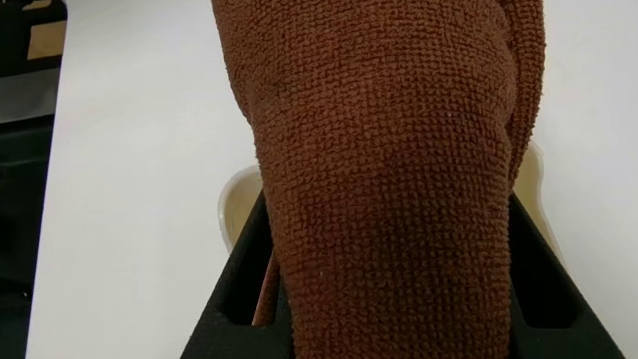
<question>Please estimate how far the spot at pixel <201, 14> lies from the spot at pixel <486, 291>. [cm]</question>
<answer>They're about 34.3 centimetres apart.</answer>
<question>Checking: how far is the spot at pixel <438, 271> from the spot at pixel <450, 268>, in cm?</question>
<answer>approx 0.2 centimetres</answer>
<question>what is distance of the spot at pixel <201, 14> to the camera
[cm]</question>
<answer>36.6 centimetres, roughly.</answer>
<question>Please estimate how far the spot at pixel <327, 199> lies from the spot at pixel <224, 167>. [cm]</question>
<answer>Straight line: 24.4 centimetres.</answer>
